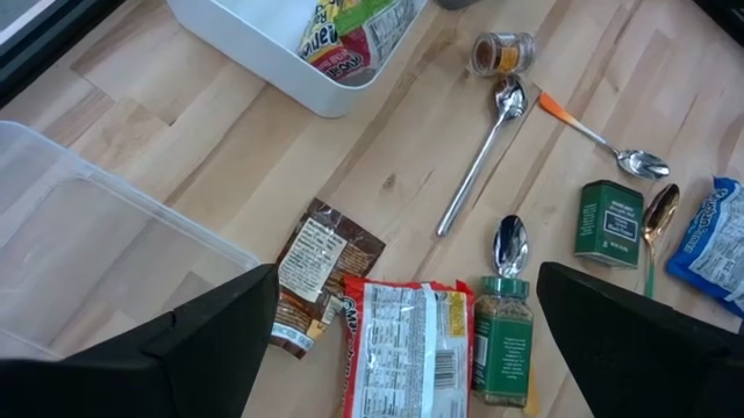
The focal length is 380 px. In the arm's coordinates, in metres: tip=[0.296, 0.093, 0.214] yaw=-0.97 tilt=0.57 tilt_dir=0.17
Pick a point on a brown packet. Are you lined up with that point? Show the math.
Brown packet: at (331, 250)
Where the gripper would land: (322, 275)
Gap right in the picture ≈ 0.008 m
Gap up in the picture ≈ 0.021 m
Picture right, in the arm's axes = (cos(yaw), sin(yaw)) = (cos(-0.97), sin(-0.97)) = (0.565, -0.825)
Picture up, in the arm's axes = (-sin(yaw), cos(yaw)) = (0.825, 0.565)
Move = gap right × picture right + gap up × picture up = 0.008 × (0.565, -0.825) + 0.021 × (0.825, 0.565) = (0.022, 0.005) m
Goal = tip + move = (0.296, 0.093) + (0.022, 0.005) = (0.318, 0.098) m
Length of the move = √(0.022² + 0.005²) = 0.023 m
Lined up (within 0.02 m)? 0.023 ≥ 0.02, so no
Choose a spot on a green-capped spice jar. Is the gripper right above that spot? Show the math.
Green-capped spice jar: at (502, 309)
Where the gripper would land: (322, 275)
Gap right in the picture ≈ 0.154 m
Gap up in the picture ≈ -0.029 m
Picture right, in the arm's axes = (cos(yaw), sin(yaw)) = (cos(-0.97), sin(-0.97)) = (0.565, -0.825)
Picture up, in the arm's axes = (-sin(yaw), cos(yaw)) = (0.825, 0.565)
Move = gap right × picture right + gap up × picture up = 0.154 × (0.565, -0.825) + (-0.029) × (0.825, 0.565) = (0.063, -0.143) m
Goal = tip + move = (0.296, 0.093) + (0.063, -0.143) = (0.359, -0.050) m
Length of the move = √(0.063² + (-0.143)²) = 0.156 m
Lined up (within 0.02 m)? 0.156 ≥ 0.02, so no
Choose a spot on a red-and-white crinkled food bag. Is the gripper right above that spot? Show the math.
Red-and-white crinkled food bag: at (409, 318)
Where the gripper would land: (322, 275)
Gap right in the picture ≈ 0.070 m
Gap up in the picture ≈ -0.036 m
Picture right, in the arm's axes = (cos(yaw), sin(yaw)) = (cos(-0.97), sin(-0.97)) = (0.565, -0.825)
Picture up, in the arm's axes = (-sin(yaw), cos(yaw)) = (0.825, 0.565)
Move = gap right × picture right + gap up × picture up = 0.070 × (0.565, -0.825) + (-0.036) × (0.825, 0.565) = (0.010, -0.078) m
Goal = tip + move = (0.296, 0.093) + (0.010, -0.078) = (0.306, 0.015) m
Length of the move = √(0.010² + (-0.078)²) = 0.079 m
Lined up (within 0.02 m)? 0.079 ≥ 0.02, so no
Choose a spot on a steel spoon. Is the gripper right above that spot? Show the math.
Steel spoon: at (639, 163)
Where the gripper would land: (322, 275)
Gap right in the picture ≈ 0.356 m
Gap up in the picture ≈ 0.125 m
Picture right, in the arm's axes = (cos(yaw), sin(yaw)) = (cos(-0.97), sin(-0.97)) = (0.565, -0.825)
Picture up, in the arm's axes = (-sin(yaw), cos(yaw)) = (0.825, 0.565)
Move = gap right × picture right + gap up × picture up = 0.356 × (0.565, -0.825) + 0.125 × (0.825, 0.565) = (0.304, -0.223) m
Goal = tip + move = (0.296, 0.093) + (0.304, -0.223) = (0.600, -0.130) m
Length of the move = √(0.304² + (-0.223)²) = 0.377 m
Lined up (within 0.02 m)? 0.377 ≥ 0.02, so no
